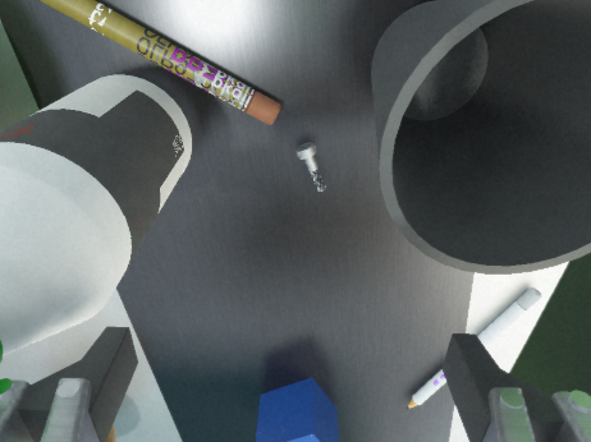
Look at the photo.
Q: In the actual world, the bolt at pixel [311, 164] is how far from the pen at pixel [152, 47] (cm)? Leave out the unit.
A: 8.4
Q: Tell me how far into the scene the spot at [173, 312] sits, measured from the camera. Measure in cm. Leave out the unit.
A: 26.0
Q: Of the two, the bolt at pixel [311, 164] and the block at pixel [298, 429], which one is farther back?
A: block
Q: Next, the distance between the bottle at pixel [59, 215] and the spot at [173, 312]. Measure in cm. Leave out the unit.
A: 16.7
